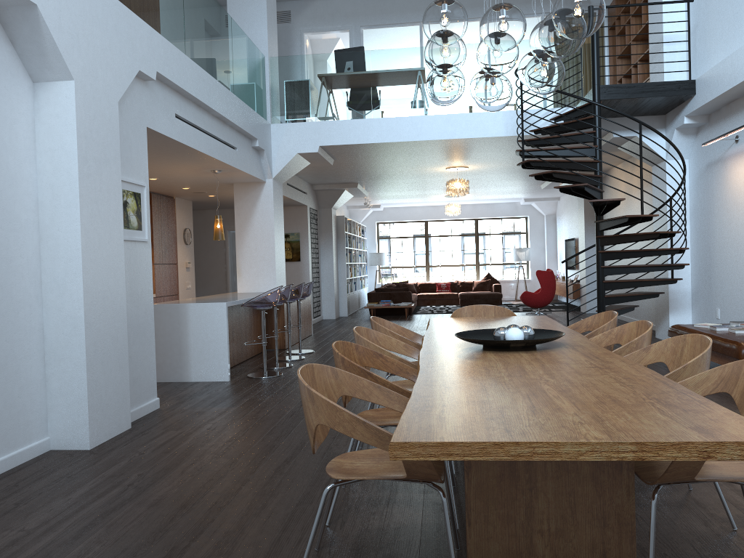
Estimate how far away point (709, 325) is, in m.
6.803
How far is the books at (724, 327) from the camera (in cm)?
649.6
